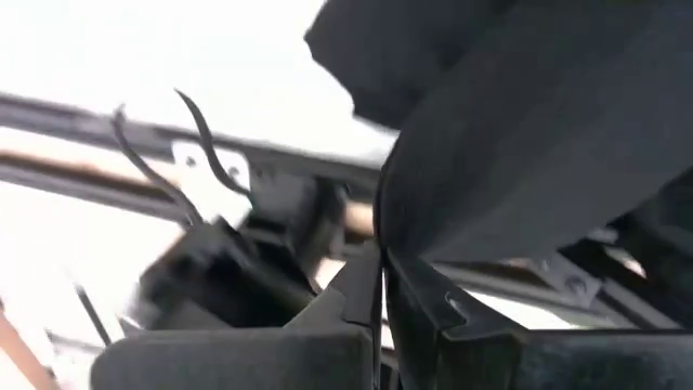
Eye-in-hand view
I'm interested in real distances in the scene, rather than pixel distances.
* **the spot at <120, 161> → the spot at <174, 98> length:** 7.9 centimetres
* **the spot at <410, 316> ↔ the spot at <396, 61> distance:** 14.4 centimetres
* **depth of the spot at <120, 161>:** 26.4 centimetres
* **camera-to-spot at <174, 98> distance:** 22.9 centimetres
